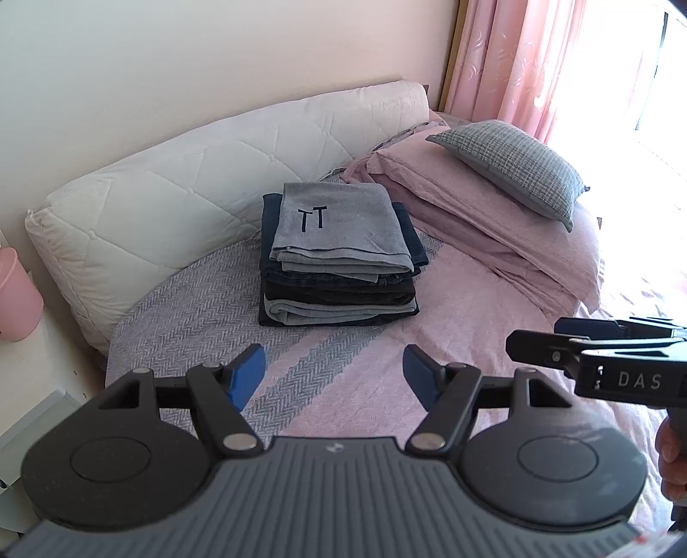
<question>Give your best guess for how wide the grey garment at pixel (327,221) is.
A: 60 cm
B: 37 cm
C: 23 cm</question>
<answer>C</answer>
<question>From where this photo was taken, how far away is the grey garment at pixel (327,221)?
A: 123 cm
B: 29 cm
C: 254 cm
D: 60 cm</question>
<answer>D</answer>
